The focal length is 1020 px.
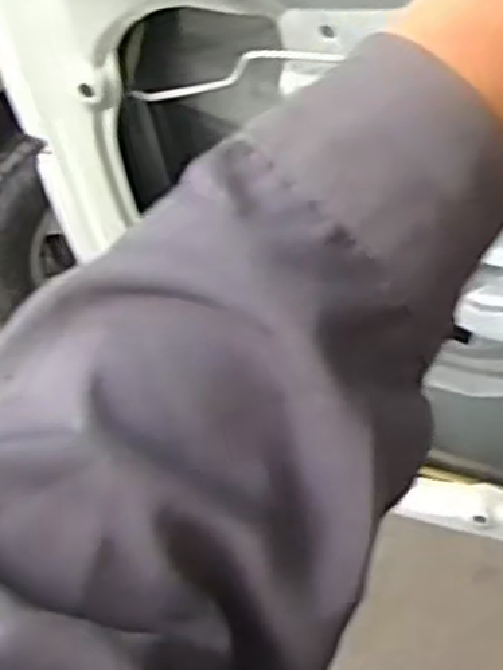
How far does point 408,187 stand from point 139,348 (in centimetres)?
7.4

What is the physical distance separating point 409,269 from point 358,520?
0.063 metres

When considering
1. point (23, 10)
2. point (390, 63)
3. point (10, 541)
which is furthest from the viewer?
point (23, 10)

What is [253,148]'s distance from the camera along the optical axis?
25.5 centimetres

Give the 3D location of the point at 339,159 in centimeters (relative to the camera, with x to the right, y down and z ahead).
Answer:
(2.1, -4.1, 24.6)

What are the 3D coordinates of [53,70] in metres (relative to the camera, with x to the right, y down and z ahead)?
(-0.105, -0.140, 0.575)

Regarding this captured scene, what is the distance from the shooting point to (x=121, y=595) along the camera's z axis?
9.11 inches

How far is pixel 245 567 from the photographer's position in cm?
24.2

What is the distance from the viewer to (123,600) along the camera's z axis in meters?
0.231

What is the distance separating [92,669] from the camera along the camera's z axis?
209mm

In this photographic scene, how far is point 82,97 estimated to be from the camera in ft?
1.876

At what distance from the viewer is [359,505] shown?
246 mm

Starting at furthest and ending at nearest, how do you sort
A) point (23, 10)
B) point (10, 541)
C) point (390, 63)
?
1. point (23, 10)
2. point (390, 63)
3. point (10, 541)

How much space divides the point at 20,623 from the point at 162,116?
44.0 cm

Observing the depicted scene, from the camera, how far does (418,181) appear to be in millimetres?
245

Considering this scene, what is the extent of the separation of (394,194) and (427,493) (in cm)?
45.2

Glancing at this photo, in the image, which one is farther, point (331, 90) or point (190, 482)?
point (331, 90)

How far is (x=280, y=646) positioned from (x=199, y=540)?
4.3 centimetres

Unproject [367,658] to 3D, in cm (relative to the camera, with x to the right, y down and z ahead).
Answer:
(18.5, 51.8, 158.6)

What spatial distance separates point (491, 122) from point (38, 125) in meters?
0.412

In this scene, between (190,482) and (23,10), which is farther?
(23,10)

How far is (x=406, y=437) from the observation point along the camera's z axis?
0.262 m

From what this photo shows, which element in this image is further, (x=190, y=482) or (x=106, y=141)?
(x=106, y=141)
